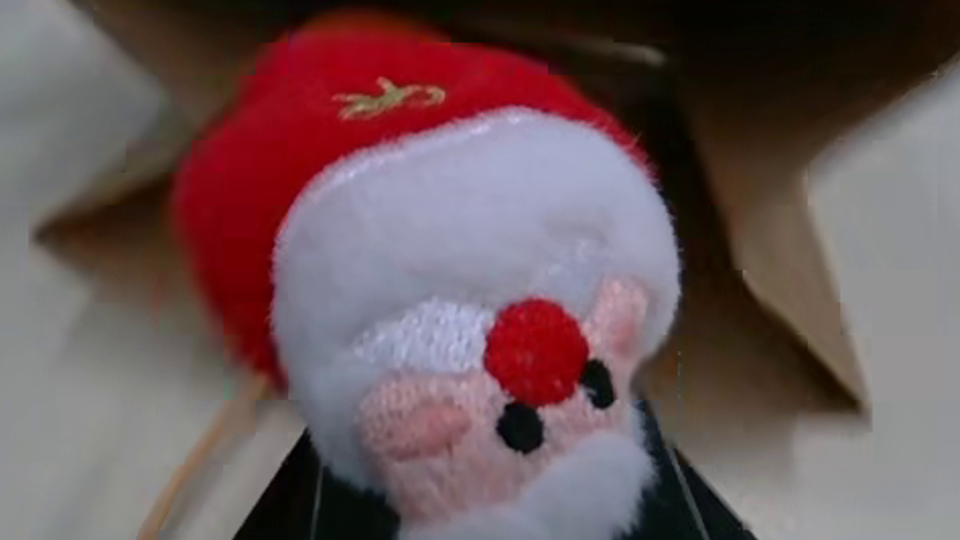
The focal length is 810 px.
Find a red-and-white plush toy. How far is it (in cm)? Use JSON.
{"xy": [429, 240], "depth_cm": 6.5}
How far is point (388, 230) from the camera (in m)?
0.066
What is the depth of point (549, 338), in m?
0.065
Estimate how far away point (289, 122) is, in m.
0.082
